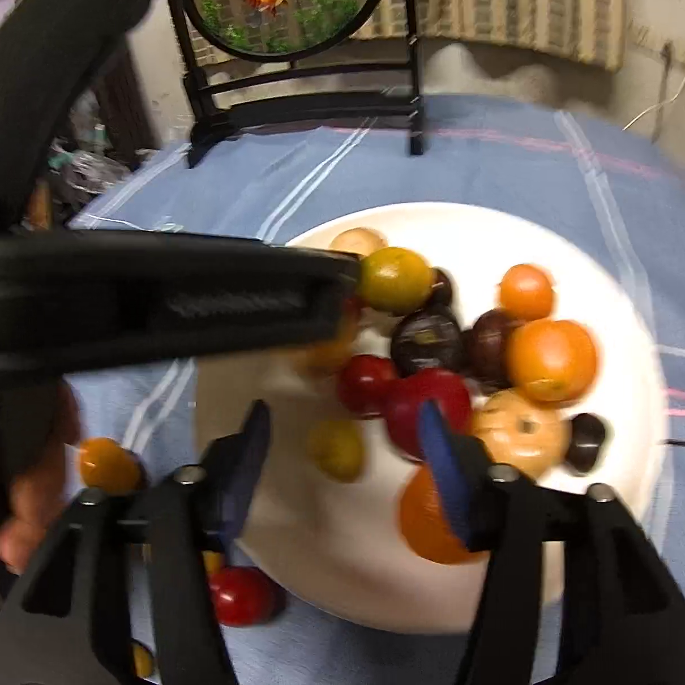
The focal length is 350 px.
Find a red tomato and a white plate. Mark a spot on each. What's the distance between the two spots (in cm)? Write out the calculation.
Red tomato: at (362, 384), depth ≈ 16.0 cm
White plate: at (328, 540), depth ≈ 13.4 cm
Difference across the image ≈ 7.1 cm
Depth difference = 16.0 - 13.4 = 2.6 cm
Straight-line distance = √(difference across the image² + depth difference²) = √(7.1² + 2.6²) = 7.6 cm
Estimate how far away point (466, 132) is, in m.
0.395
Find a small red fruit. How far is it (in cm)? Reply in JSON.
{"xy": [243, 594], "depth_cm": 10.8}
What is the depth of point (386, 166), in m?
0.367
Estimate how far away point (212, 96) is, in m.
0.462
